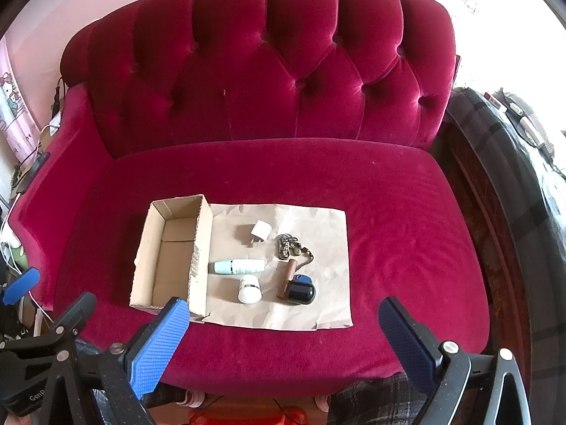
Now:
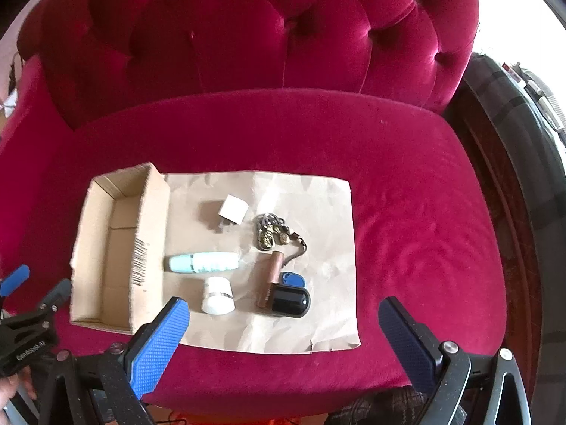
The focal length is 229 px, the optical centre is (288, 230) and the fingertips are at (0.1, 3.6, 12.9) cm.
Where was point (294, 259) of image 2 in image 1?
[304, 266]
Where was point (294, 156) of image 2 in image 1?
[305, 192]
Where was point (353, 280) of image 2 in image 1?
[347, 280]
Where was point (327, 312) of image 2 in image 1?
[328, 302]
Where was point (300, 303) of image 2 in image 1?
[308, 293]
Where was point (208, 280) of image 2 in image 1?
[242, 278]
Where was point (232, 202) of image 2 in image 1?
[260, 225]
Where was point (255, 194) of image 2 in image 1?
[276, 220]
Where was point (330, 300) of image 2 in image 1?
[330, 294]
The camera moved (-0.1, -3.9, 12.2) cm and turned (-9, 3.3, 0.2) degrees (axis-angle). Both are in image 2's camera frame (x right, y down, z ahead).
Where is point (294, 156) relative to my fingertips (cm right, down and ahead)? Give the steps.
In image 1: (305, 192)
Lens distortion: small
Corrected for the turn = (305, 192) rotated by (9, -3.3, -0.2) degrees = (292, 154)
Disparity in x = 292 - 294 = -2 px, too small to triangulate
Depth ≈ 34.9 cm
Right of the camera ≈ 1.1 cm
Down from the camera ≈ -11.8 cm
Offset = (right, down, depth) - fingertips = (1.1, -11.8, 34.9) - (0.1, 3.6, 12.9) = (1.0, -15.4, 22.0) cm
Between the fingers? no
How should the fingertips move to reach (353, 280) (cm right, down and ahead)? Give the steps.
In image 1: (347, 280)
Lens distortion: small
Corrected for the turn = (347, 280) rotated by (9, -3.3, -0.2) degrees = (332, 243)
Disparity in y = 243 - 280 = -37 px
Pixels from centre = 243 - 230 = 13 px
Depth = (focal length × move down - pixels from centre × move ahead) / disparity = (229 × (-3.9) - 13 × 12.2) / (-37) = (-893.1 - 158.6) / (-37) = -1051.7 / (-37) = 28.4 cm
Right of the camera ≈ 8.5 cm
Down from the camera ≈ 6.4 cm
Offset = (right, down, depth) - fingertips = (8.5, 6.4, 28.4) - (0.1, 3.6, 12.9) = (8.4, 2.8, 15.5) cm
Between the fingers? no
